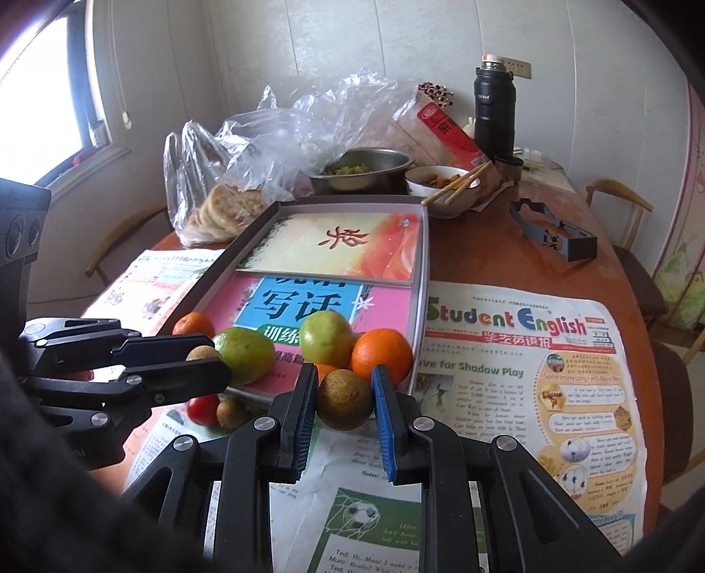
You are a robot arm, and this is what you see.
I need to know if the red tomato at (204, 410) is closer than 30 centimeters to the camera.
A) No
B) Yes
B
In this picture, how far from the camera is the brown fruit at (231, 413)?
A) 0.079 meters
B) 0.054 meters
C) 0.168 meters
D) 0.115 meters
C
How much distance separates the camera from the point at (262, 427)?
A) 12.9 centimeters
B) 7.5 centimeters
B
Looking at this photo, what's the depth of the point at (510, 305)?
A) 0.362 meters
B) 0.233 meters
B
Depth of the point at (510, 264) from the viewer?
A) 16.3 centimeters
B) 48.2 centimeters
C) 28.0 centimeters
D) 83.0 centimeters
C
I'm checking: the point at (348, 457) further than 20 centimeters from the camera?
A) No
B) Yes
A
